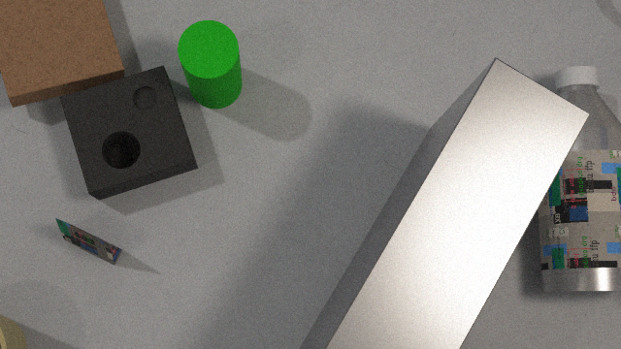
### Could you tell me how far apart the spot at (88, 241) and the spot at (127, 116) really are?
about 9.0 cm

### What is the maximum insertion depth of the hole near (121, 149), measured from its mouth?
about 3.2 cm

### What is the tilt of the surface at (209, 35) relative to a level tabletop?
about 0°

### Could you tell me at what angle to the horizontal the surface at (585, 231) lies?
about 23°

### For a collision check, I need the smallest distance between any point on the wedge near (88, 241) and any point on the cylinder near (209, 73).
about 12.1 cm

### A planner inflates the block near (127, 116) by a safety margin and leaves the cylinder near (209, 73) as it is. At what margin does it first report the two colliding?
about 1.2 cm

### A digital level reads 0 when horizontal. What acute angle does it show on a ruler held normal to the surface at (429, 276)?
about 90°

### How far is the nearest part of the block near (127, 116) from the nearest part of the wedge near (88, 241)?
about 2.4 cm

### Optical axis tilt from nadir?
about 10°

